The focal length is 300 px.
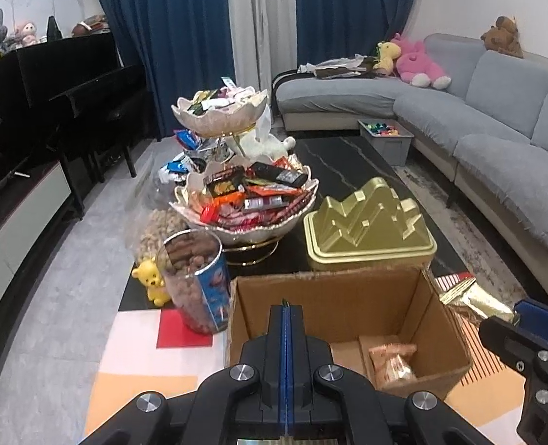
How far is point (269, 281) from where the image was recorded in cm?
33.8

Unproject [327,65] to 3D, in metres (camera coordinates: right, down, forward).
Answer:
(0.385, -1.177, 1.999)

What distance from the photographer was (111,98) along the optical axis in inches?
67.64

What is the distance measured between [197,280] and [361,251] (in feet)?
0.763

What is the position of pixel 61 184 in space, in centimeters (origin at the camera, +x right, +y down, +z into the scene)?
(-116.5, -22.0, 134.4)

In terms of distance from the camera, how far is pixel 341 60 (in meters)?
2.080

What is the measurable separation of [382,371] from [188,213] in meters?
0.411

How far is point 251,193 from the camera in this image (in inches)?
20.98

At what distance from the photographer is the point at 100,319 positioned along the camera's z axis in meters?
0.965

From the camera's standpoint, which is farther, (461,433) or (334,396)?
(334,396)

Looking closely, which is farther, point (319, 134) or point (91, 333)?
point (319, 134)

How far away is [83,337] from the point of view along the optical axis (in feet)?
2.933

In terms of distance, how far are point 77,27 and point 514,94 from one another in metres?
3.147

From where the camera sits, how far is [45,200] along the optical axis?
1.197 metres

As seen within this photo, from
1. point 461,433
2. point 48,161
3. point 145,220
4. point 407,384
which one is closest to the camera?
point 461,433

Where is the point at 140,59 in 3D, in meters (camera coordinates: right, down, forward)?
(-1.173, -1.433, 2.160)

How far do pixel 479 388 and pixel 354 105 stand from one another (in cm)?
177.2

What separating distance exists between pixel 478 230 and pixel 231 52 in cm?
220.7

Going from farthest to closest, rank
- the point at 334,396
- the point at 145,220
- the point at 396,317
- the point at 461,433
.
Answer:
the point at 145,220
the point at 396,317
the point at 334,396
the point at 461,433

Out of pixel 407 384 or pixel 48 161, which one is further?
pixel 48 161

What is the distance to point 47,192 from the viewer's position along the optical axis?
121.1cm

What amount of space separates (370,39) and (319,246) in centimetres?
260.1

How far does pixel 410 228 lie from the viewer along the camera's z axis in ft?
1.383
